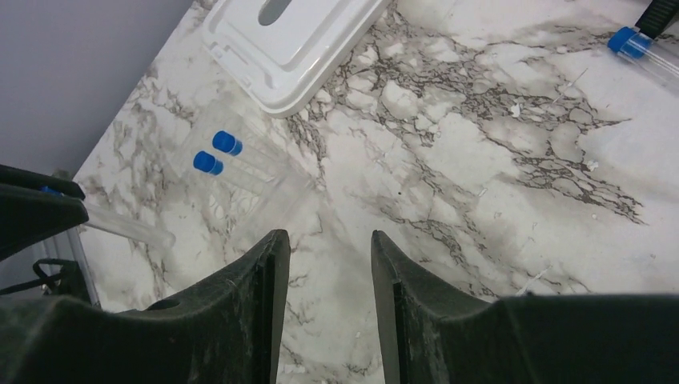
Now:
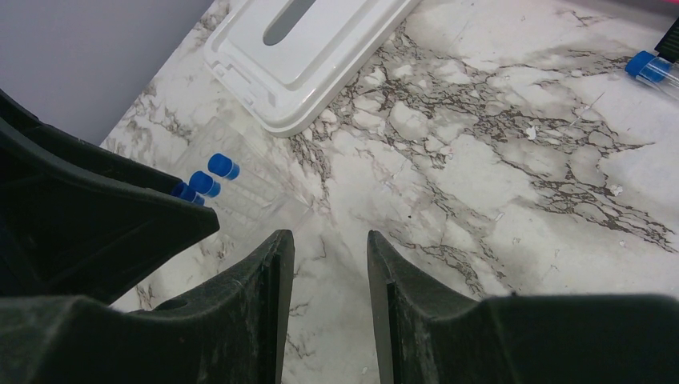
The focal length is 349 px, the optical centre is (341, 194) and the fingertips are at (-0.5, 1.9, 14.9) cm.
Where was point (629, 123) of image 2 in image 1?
[608, 99]
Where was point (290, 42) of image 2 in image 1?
[284, 21]
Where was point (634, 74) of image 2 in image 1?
[616, 50]
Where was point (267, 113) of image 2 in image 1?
[264, 94]
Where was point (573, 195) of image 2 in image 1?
[552, 171]
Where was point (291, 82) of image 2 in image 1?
[286, 62]
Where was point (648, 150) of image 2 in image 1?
[625, 126]
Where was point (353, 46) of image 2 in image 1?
[346, 24]
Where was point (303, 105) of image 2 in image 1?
[299, 85]
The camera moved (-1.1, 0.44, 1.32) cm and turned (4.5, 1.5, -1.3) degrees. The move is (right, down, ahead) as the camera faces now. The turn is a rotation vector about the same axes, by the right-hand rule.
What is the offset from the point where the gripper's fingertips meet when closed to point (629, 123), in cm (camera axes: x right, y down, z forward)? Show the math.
In image 1: (608, 99)
Lens distortion: small
Without the rotation = (608, 99) rotated by (-4.5, -1.5, 1.3) degrees = (591, 135)
Disparity in x = 591 - 629 = -38 px
Pixels from centre = 591 - 341 = 250 px
Depth = (focal length * move right - pixels from centre * move ahead) / disparity = (349 * (-1.1) - 250 * 1.32) / (-38) = (-383.9 - 330) / (-38) = -713.9 / (-38) = 18.8 cm
Right of the camera ~ 15.8 cm
Down from the camera ~ -3.9 cm
From the fingertips = (right, down, depth) - fingertips = (15.8, -3.9, 18.8) - (-0.5, 1.9, 14.9) = (16.3, -5.8, 3.9) cm
Is that point where the fingertips would close? no
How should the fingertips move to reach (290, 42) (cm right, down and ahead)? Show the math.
In image 1: (284, 21)
Lens distortion: small, but the parallax is too slight for a reliable depth
Depth by eye ~ 33.4 cm
Right of the camera ~ -4.9 cm
Down from the camera ~ -14.7 cm
From the fingertips = (right, down, depth) - fingertips = (-4.9, -14.7, 33.4) - (-0.5, 1.9, 14.9) = (-4.4, -16.6, 18.5) cm
Is that point where the fingertips would close? no
